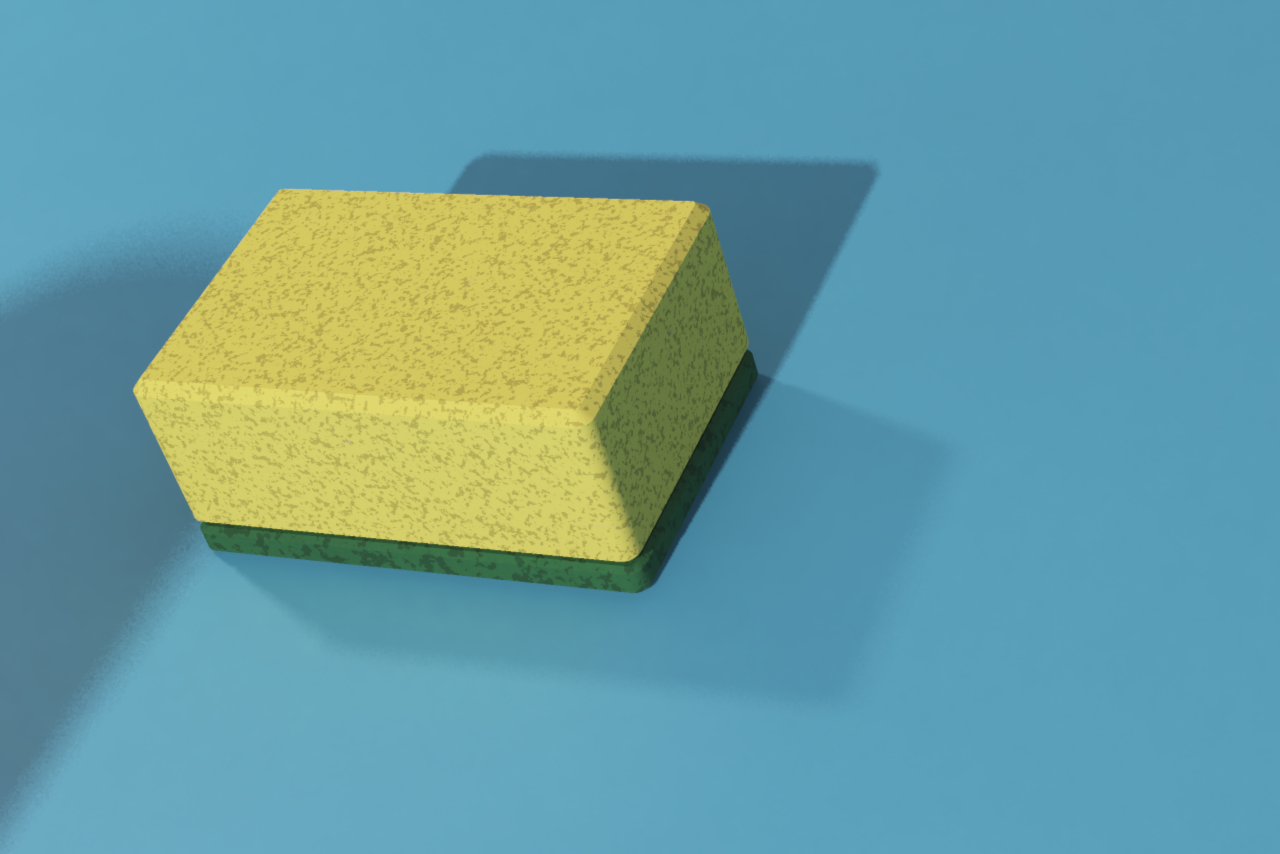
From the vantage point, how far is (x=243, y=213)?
1.785 ft

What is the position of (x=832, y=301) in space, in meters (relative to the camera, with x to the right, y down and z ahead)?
(0.034, -0.022, 0.473)

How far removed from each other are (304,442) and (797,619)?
8.5cm

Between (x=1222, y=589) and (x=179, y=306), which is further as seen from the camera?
(x=179, y=306)

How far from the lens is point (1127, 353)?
443 mm

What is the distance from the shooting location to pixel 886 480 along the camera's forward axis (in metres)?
0.434

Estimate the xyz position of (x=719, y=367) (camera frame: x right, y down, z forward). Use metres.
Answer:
(0.013, -0.010, 0.446)

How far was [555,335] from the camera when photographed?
42.1 centimetres

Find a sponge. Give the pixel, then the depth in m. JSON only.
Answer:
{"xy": [456, 384], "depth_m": 0.418}

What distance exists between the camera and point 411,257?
1.468ft

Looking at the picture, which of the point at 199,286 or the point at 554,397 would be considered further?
the point at 199,286

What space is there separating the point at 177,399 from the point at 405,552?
45mm

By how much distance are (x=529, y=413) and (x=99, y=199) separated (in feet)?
0.613

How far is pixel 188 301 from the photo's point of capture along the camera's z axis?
1.722 ft

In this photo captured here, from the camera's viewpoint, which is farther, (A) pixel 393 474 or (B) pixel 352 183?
(B) pixel 352 183

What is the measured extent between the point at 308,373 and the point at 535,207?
0.162ft

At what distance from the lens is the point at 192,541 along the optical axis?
468 millimetres

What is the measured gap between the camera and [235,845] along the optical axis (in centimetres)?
40.9
